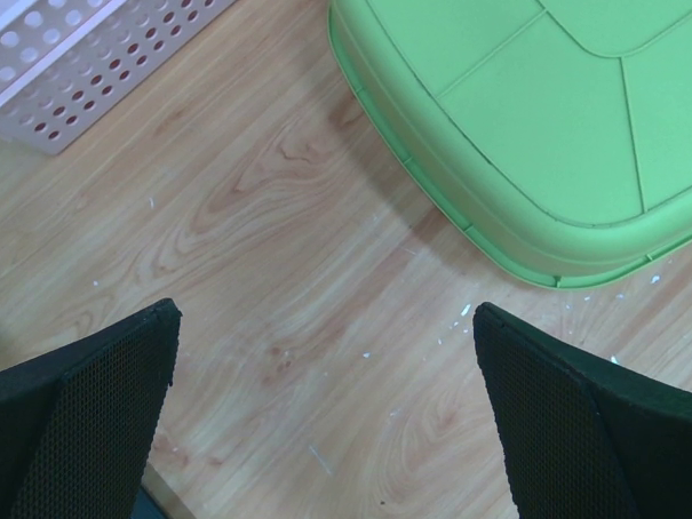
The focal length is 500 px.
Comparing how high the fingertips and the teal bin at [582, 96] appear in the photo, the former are lower.
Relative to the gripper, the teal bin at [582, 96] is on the right.
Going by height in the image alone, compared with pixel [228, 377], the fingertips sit higher.
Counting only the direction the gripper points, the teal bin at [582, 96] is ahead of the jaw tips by 0.12 meters.
